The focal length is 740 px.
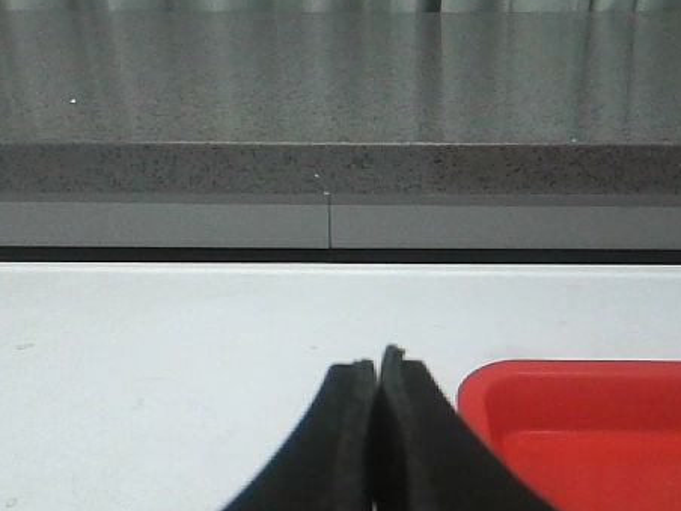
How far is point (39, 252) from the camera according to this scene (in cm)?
59.9

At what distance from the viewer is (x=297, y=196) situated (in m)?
0.552

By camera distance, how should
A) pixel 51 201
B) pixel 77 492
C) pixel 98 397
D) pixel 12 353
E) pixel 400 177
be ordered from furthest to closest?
pixel 51 201
pixel 400 177
pixel 12 353
pixel 98 397
pixel 77 492

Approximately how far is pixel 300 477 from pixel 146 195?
1.649 feet

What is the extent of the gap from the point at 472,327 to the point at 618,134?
7.22 inches

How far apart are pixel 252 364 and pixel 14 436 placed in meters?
0.133

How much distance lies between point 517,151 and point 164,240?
278 millimetres

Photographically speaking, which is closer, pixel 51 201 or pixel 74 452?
pixel 74 452

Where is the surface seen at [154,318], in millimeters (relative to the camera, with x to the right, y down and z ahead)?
(-126, 43, 508)

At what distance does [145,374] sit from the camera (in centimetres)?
45.2

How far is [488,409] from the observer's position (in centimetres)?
37.3

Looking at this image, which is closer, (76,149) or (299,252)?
(76,149)

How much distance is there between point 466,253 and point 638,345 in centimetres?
15.6

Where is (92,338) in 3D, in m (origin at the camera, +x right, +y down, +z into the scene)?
(-0.160, 0.053, 0.490)

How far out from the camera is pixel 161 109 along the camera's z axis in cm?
62.1

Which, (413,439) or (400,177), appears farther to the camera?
(400,177)

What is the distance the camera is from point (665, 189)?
52.4cm

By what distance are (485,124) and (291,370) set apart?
9.86 inches

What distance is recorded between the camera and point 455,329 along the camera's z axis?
0.486 m

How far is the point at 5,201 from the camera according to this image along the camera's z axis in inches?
22.61

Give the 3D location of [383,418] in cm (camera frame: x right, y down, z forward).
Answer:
(0.6, 2.4, 11.1)

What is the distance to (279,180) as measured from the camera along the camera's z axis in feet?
1.787

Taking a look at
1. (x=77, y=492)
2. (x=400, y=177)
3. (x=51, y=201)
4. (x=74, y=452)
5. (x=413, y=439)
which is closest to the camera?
(x=413, y=439)
